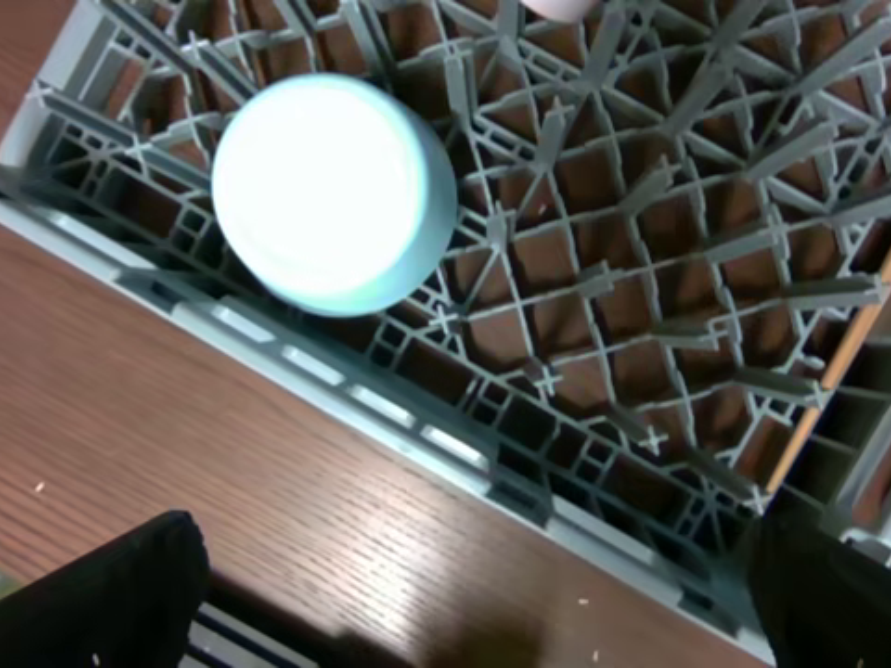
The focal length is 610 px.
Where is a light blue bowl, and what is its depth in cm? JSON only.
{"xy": [333, 192], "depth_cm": 26.5}
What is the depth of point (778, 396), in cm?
30.9
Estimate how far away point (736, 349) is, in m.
0.340
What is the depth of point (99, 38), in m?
0.339
